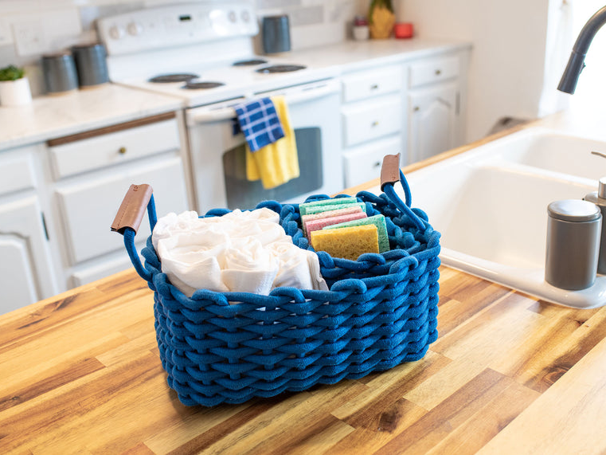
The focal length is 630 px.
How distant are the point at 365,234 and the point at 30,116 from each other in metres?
1.83

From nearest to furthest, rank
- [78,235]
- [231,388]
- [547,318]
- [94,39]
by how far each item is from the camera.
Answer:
1. [231,388]
2. [547,318]
3. [78,235]
4. [94,39]

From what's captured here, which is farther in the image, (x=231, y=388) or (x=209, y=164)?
(x=209, y=164)

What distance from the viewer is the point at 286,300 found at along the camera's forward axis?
673 mm

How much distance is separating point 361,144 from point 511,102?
0.81 meters

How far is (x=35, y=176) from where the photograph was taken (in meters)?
2.05

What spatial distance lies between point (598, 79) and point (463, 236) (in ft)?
4.71

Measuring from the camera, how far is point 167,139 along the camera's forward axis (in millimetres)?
2293

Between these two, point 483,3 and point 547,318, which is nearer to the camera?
point 547,318

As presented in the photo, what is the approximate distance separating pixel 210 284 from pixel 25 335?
412 mm

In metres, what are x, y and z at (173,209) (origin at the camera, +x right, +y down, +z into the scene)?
(-0.49, -0.07, 2.37)

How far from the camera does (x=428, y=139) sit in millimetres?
3347

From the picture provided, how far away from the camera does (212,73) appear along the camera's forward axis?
2828mm

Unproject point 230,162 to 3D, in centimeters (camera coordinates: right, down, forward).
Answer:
(-29, -26, 246)

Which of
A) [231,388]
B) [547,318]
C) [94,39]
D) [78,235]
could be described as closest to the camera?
[231,388]

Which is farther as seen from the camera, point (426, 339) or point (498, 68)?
point (498, 68)

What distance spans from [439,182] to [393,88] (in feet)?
5.09

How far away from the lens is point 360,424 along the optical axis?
712 millimetres

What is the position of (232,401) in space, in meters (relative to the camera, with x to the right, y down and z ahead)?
(-0.08, 0.21, 0.74)

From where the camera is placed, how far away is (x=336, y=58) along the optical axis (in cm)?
299

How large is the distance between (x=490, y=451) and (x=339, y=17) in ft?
10.6

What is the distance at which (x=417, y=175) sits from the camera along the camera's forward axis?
1.57m

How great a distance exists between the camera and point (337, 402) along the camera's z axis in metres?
0.75
